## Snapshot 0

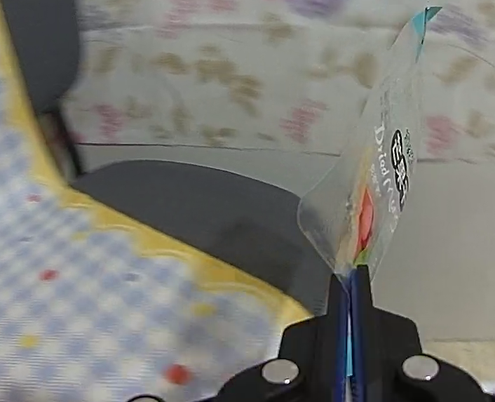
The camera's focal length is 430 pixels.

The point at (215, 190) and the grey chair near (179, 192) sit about 3.7 centimeters from each other.
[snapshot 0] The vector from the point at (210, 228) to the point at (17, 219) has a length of 23.8 centimeters.
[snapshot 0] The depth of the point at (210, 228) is 37.8 centimeters.
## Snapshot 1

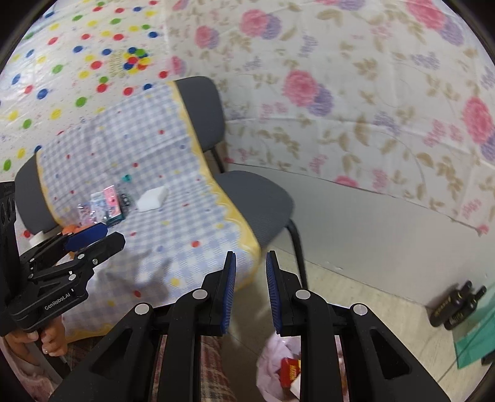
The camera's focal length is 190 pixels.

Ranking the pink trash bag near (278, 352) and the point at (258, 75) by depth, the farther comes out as the point at (258, 75).
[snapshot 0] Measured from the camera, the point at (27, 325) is 29.9 centimeters away.
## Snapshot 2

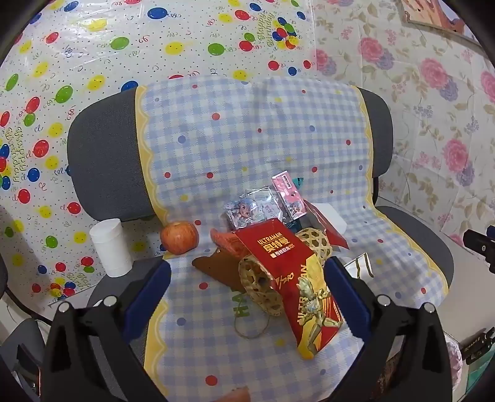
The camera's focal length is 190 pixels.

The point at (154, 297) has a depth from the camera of 8.3 centimeters.
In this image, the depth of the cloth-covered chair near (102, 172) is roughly 29.9 centimeters.
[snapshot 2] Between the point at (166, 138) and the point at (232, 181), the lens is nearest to the point at (166, 138).
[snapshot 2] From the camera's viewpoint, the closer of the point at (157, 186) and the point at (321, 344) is the point at (321, 344).
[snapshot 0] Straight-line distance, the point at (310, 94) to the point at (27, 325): 44.1 centimeters.
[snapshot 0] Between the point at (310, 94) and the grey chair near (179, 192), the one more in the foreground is the grey chair near (179, 192).
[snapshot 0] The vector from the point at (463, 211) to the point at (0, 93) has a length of 65.8 centimeters.
